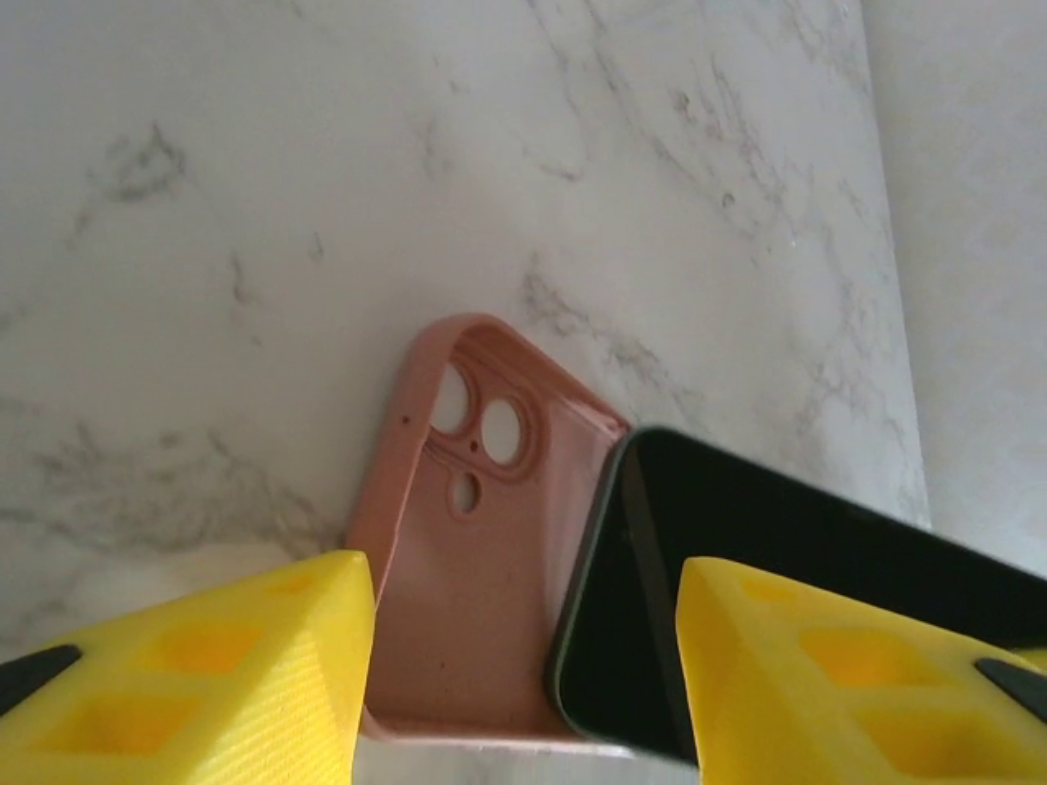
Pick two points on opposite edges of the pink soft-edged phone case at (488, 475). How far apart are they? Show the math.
Actual span ≈ 7.8 cm
Edges: (447, 740), (511, 328)
Span in the image = √((511 − 447)² + (740 − 328)²) = 417 px
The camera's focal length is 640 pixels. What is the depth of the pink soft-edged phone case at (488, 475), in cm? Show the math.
Distance = focal length × actual span / span in the image = 640 × 7.8 / 417 = 12.0 cm
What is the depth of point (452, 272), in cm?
13.3
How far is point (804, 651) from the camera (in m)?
0.067
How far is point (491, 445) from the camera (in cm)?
13.5
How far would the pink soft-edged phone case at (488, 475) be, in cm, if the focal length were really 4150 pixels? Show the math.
Distance = focal length × actual span / span in the image = 4150 × 7.8 / 417 = 77.6 cm
